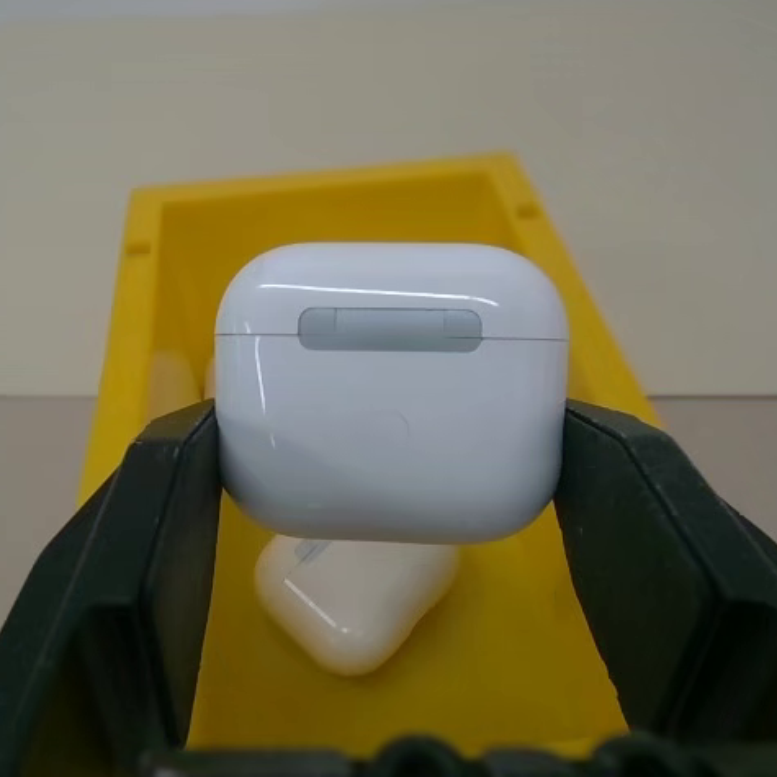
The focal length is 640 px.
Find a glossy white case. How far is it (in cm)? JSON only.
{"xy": [350, 442], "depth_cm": 8.9}
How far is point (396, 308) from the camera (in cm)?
8.9
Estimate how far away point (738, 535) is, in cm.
6.3
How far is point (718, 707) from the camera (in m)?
0.064
